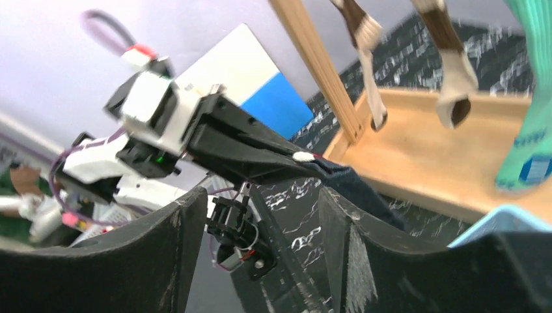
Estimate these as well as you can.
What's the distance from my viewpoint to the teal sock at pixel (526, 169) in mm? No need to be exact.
approx. 399 mm
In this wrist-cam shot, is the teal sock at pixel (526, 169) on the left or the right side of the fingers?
right
